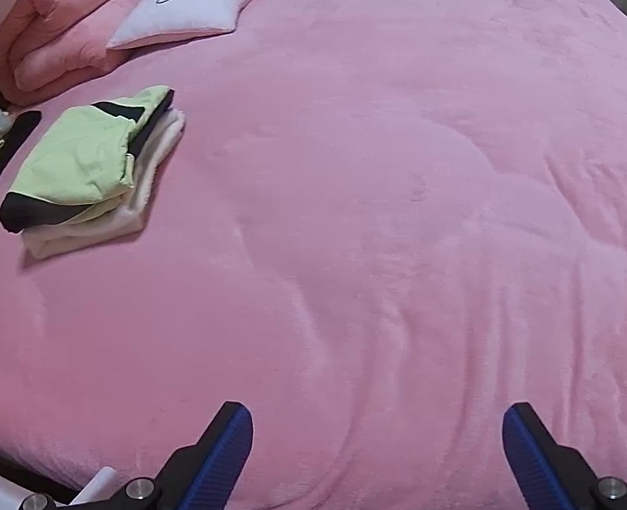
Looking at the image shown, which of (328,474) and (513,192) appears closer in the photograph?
(328,474)

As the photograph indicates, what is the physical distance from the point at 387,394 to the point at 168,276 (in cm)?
36.5

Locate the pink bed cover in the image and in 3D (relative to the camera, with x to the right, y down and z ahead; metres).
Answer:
[424,206], at (0.159, -0.073, 0.573)

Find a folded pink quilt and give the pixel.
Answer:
(61, 23)

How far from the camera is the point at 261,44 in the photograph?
1.016 m

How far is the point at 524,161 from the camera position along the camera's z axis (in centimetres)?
59.7

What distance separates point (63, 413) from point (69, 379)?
0.055 meters

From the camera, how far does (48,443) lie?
1.598 feet

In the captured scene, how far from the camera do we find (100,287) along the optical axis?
0.615 meters

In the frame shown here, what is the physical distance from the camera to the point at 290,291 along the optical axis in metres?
0.535

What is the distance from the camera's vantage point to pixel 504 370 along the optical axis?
0.416m

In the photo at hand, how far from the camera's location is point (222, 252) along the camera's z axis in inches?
23.44

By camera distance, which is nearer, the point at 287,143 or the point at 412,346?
the point at 412,346

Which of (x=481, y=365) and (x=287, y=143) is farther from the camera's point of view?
(x=287, y=143)

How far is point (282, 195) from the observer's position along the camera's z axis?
63.8cm

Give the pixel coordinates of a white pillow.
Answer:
(187,10)

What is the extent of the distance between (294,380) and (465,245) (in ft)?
0.941

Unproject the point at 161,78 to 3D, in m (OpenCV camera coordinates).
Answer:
(-0.453, -0.514, 1.036)

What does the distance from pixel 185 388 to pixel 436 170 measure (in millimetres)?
489

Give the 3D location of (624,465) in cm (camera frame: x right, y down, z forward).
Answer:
(36.3, 24.5, 32.5)
